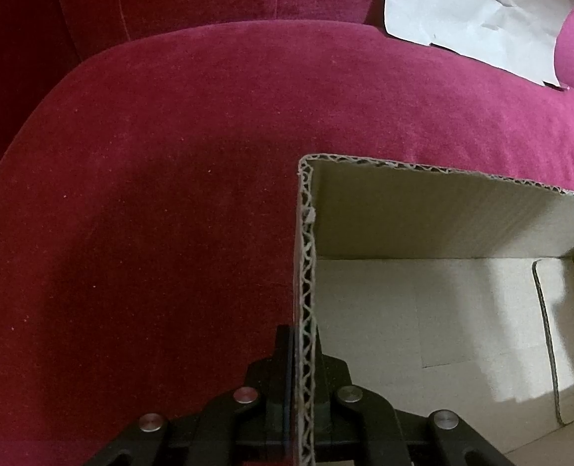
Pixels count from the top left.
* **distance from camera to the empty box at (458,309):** 0.134 metres
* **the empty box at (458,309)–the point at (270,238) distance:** 0.102 metres
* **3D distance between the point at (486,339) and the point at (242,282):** 0.128 metres
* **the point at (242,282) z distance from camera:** 0.138 metres
